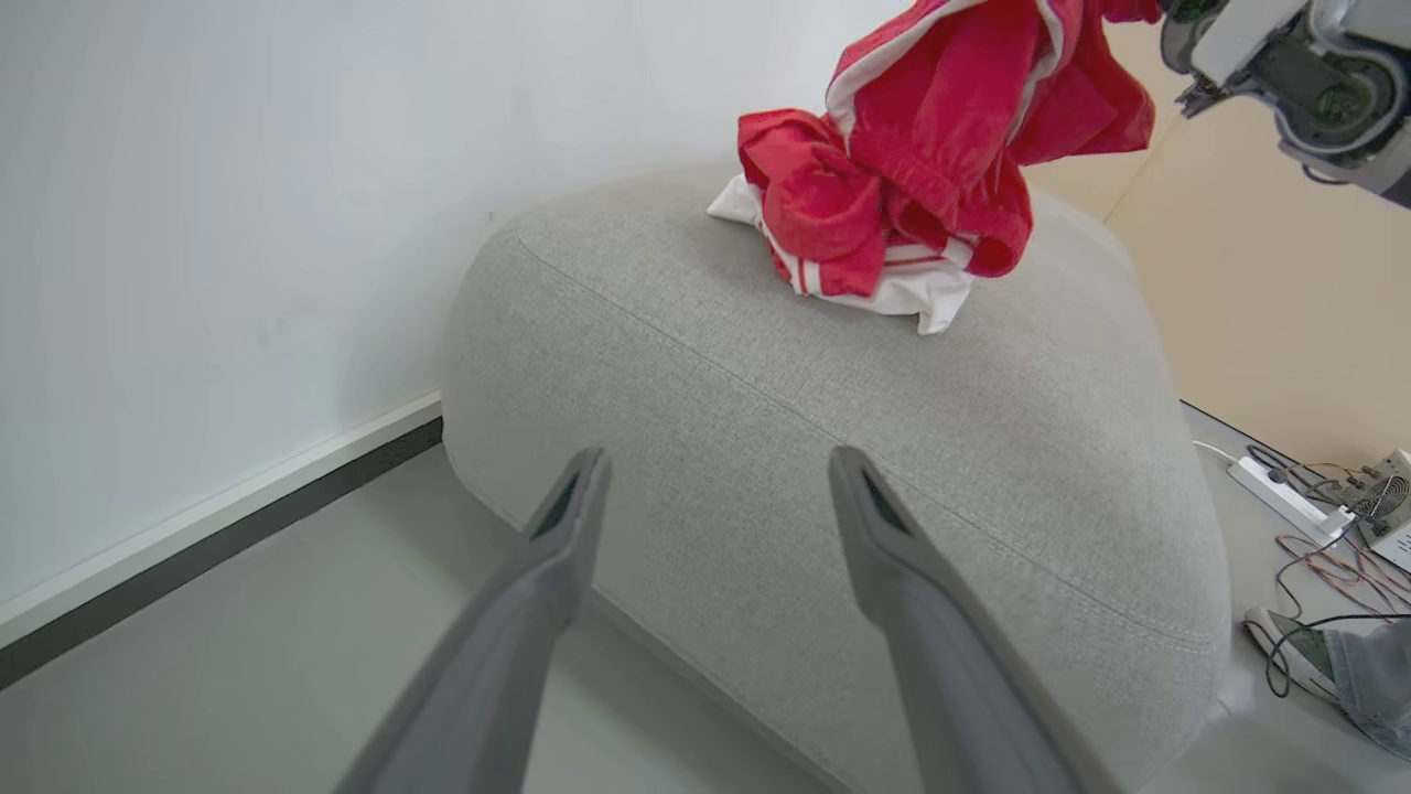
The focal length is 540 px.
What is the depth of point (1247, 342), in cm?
124.4
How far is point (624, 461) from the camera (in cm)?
34.0
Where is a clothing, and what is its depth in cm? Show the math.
Pixel: (904, 188)
Opposite edges: (868, 34), (1032, 221)
Size in the image = √((1032 - 868)² + (221 - 34)²) = 249 px
True size ≈ 13.5 cm
Depth = focal length × true size / size in the image = 540 × 13.5 / 249 = 29.3 cm
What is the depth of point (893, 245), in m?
0.339
